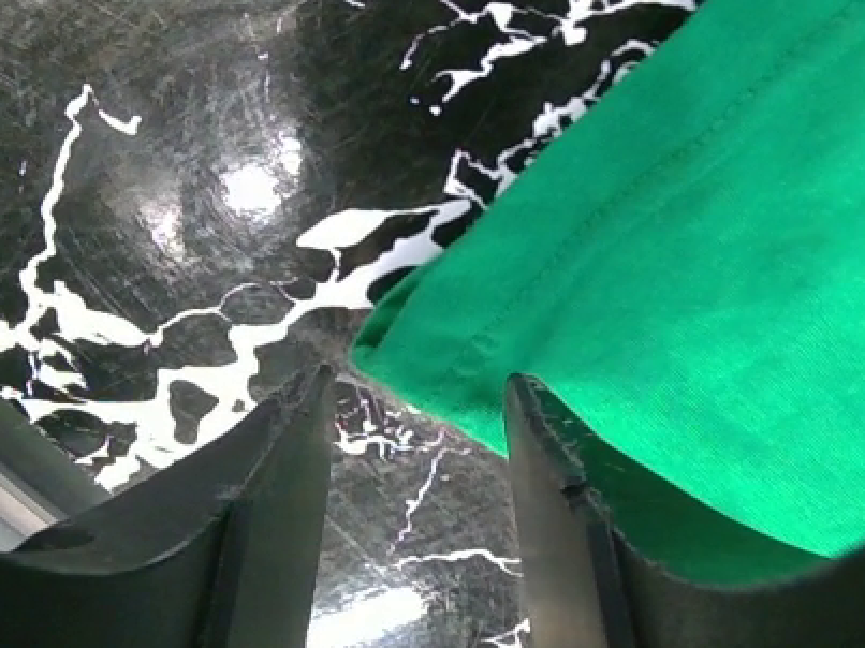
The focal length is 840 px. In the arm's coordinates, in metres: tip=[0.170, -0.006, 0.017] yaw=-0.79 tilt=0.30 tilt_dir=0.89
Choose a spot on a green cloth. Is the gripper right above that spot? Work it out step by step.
Green cloth: at (808, 262)
Going straight down, the gripper lands at: (417, 397)
Gap right in the picture ≈ 0.066 m
Gap up in the picture ≈ 0.024 m
Picture right, in the arm's axes = (cos(yaw), sin(yaw)) = (cos(-0.79), sin(-0.79)) = (0.704, -0.710)
Picture up, in the arm's axes = (-sin(yaw), cos(yaw)) = (0.710, 0.704)
Move = gap right · picture right + gap up · picture up = 0.066 · (0.704, -0.710) + 0.024 · (0.710, 0.704) = (0.064, -0.030) m
New position = tip + move = (0.170, -0.006) + (0.064, -0.030) = (0.234, -0.036) m
Length of the move = √(0.064² + (-0.030)²) = 0.071 m
Lined up (within 0.02 m)? 0.071 ≥ 0.02, so no
